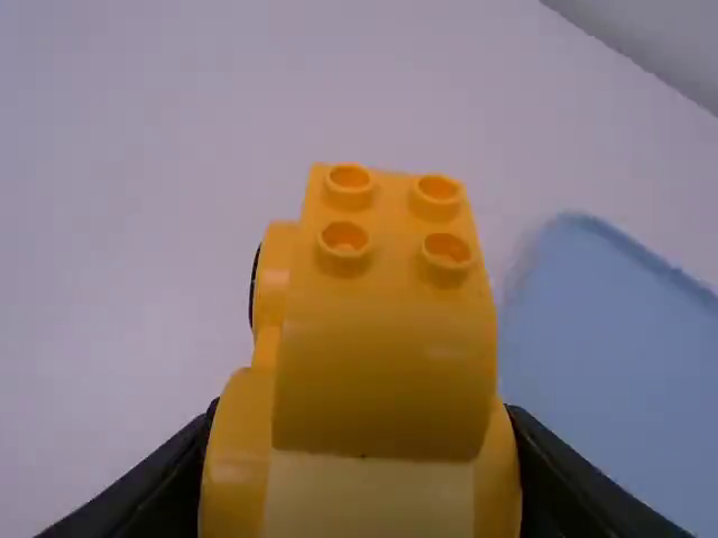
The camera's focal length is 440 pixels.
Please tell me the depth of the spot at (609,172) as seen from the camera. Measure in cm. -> roughly 30.9 centimeters
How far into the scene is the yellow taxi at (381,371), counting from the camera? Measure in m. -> roughly 0.065 meters
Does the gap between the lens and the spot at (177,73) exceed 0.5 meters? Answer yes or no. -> no
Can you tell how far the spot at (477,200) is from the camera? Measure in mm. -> roughly 283 millimeters
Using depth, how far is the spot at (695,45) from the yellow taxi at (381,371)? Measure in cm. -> roughly 41.2 centimeters
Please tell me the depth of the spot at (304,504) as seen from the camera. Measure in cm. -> roughly 6.5 centimeters
